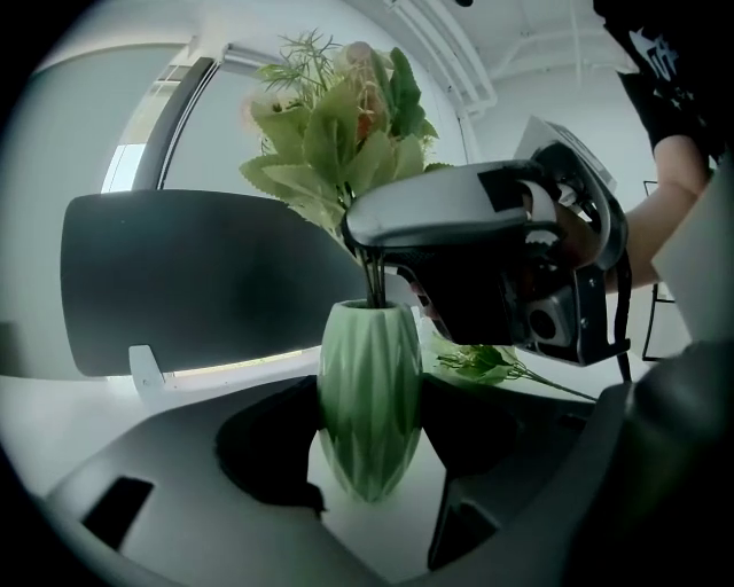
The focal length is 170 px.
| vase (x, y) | (x=369, y=380) |
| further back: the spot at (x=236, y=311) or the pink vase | No pink vase in this image. |
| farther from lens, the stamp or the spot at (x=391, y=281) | Not found. |
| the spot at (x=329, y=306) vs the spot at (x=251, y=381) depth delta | 9.7 centimeters. |
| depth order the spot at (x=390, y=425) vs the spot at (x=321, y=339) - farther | The spot at (x=321, y=339). |
